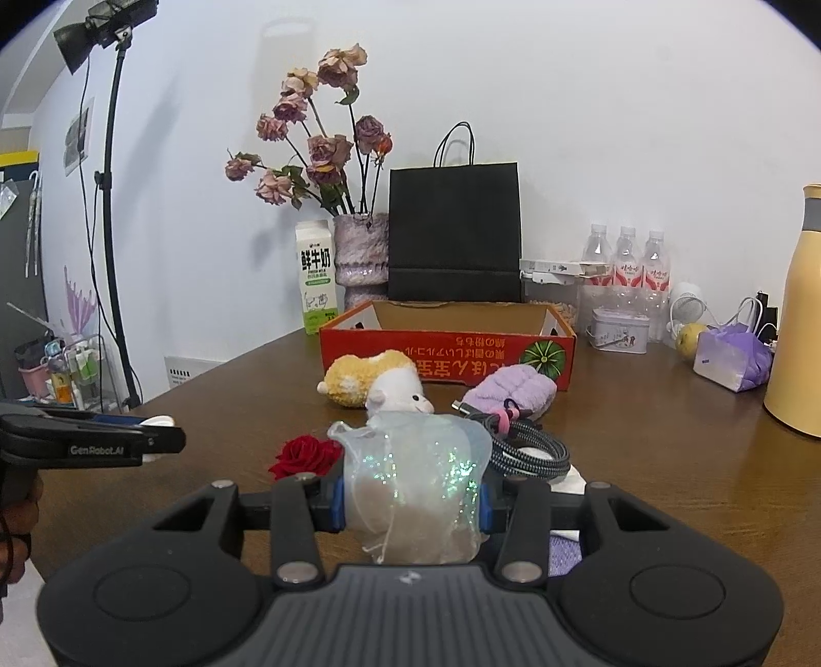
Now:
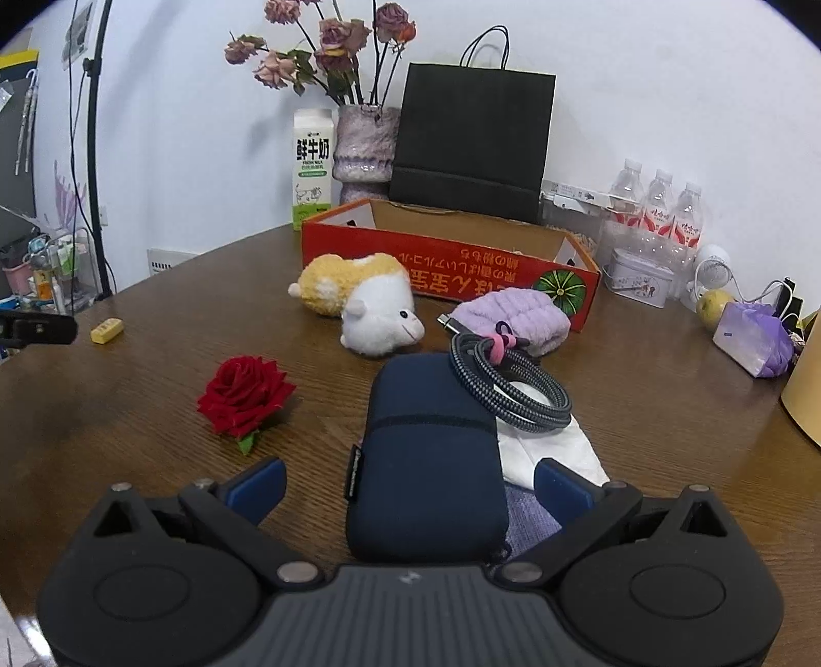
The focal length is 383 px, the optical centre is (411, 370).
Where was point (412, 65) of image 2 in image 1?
[392, 172]
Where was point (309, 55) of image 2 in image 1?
[301, 170]
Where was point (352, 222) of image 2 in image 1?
[360, 324]
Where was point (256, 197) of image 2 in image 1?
[265, 304]
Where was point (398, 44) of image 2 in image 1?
[379, 156]
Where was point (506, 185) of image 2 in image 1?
[489, 272]
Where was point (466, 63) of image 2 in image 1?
[439, 162]
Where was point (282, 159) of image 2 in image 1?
[286, 267]
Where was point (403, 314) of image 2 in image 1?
[415, 398]
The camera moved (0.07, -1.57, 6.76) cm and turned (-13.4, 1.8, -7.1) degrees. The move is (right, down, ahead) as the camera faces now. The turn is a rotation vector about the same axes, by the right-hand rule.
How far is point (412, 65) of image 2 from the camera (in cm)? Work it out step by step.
In image 1: (392, 172)
Lens distortion: too large to triangulate
Depth by eye ≈ 49.2 cm
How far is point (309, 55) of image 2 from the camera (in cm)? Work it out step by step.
In image 1: (301, 170)
Lens distortion: too large to triangulate
Depth by eye ≈ 51.5 cm
